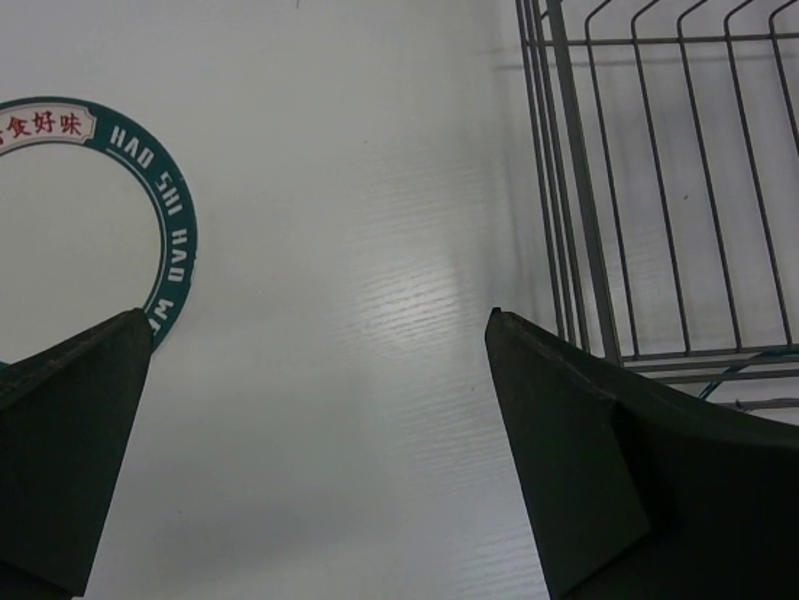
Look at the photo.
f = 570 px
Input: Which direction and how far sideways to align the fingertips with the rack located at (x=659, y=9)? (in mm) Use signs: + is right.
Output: 224
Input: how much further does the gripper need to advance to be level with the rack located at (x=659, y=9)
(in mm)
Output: 287
